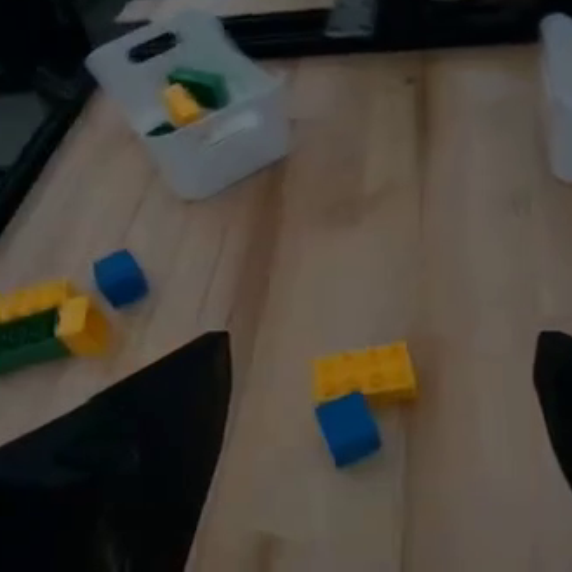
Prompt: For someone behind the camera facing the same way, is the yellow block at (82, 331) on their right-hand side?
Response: no

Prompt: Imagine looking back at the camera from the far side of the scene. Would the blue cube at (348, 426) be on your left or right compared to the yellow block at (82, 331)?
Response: left

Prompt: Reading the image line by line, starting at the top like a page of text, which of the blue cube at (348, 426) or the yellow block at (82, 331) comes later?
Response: the blue cube

